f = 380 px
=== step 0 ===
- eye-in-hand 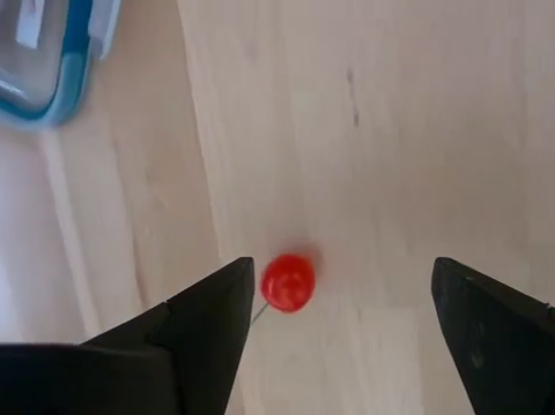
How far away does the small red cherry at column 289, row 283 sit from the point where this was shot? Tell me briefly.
Roughly 153mm.
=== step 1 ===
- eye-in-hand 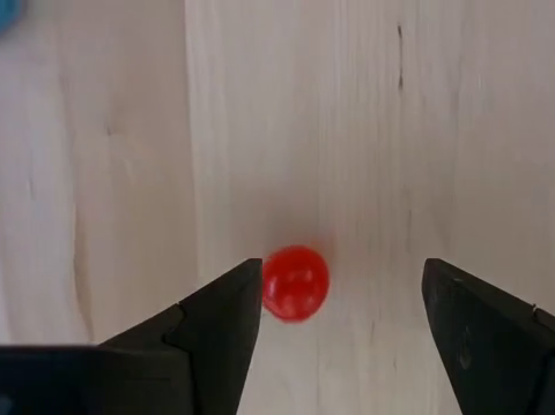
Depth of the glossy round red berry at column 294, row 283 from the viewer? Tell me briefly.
The depth is 117mm.
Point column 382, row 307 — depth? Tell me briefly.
I'd say 130mm.
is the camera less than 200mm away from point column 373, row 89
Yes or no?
Yes
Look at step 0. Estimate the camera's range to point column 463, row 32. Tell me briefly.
Roughly 132mm from the viewpoint.
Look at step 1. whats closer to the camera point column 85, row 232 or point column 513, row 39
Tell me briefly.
Point column 513, row 39 is nearer the lens.
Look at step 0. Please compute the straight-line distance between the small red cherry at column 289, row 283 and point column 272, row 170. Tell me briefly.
~49mm
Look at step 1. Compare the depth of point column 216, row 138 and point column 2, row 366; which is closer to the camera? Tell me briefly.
Pretty sure it's point column 2, row 366.
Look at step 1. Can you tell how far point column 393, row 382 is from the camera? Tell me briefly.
Its depth is about 133mm.
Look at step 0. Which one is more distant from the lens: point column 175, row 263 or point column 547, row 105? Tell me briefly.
Point column 175, row 263, by depth.
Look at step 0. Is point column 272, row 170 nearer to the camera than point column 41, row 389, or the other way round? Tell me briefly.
I'd say point column 41, row 389.
